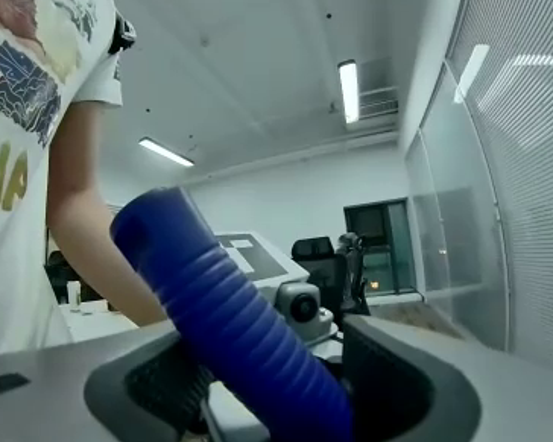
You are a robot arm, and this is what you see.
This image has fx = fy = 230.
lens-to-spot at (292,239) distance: 4.65 metres
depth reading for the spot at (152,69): 2.59 metres
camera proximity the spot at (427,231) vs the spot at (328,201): the spot at (427,231)
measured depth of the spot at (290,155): 4.60 metres
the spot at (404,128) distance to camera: 3.33 metres
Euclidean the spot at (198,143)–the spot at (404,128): 4.15 metres
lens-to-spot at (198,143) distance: 4.70 metres
